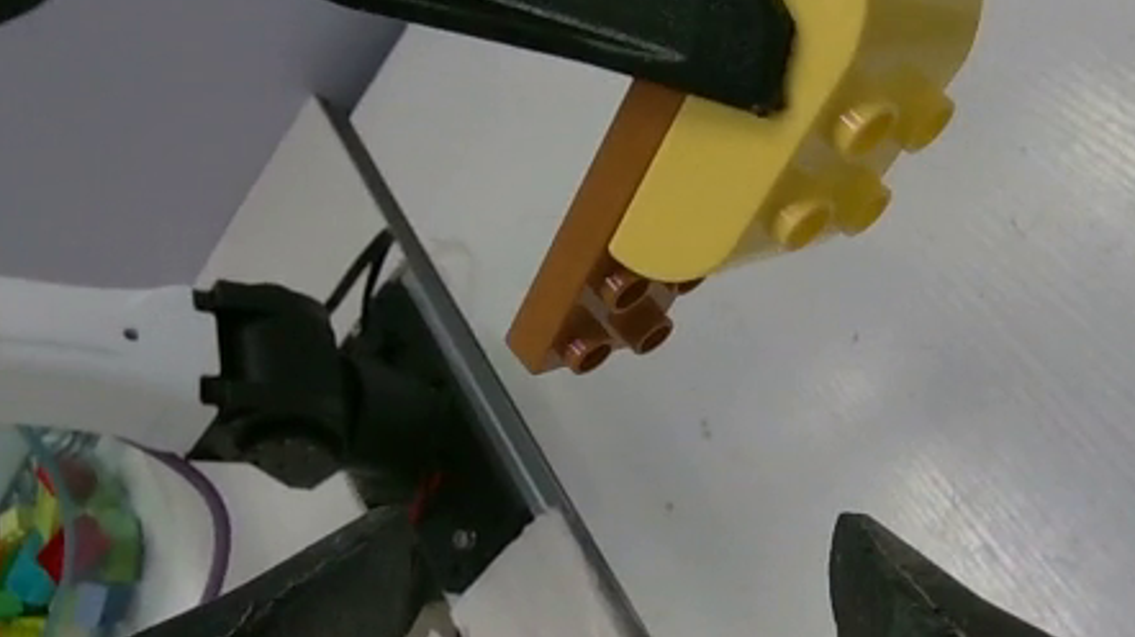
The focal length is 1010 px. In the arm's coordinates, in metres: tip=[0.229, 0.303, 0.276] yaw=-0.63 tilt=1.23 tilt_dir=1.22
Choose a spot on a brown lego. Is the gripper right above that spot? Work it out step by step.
Brown lego: at (586, 309)
Going straight down, the gripper lands at: (1115, 608)
Offset right in the picture ≈ -0.012 m
Offset up in the picture ≈ 0.039 m
Picture right, in the arm's axes = (cos(yaw), sin(yaw)) = (cos(-0.63), sin(-0.63)) = (0.808, -0.589)
Picture up, in the arm's axes = (-sin(yaw), cos(yaw)) = (0.589, 0.808)
Move = offset right · picture right + offset up · picture up = -0.012 · (0.808, -0.589) + 0.039 · (0.589, 0.808) = (0.013, 0.039) m
Goal = tip + move = (0.229, 0.303) + (0.013, 0.039) = (0.242, 0.342) m
Distance to move = √(0.013² + 0.039²) = 0.041 m
Lined up (within 0.02 m)? 0.041 ≥ 0.02, so no
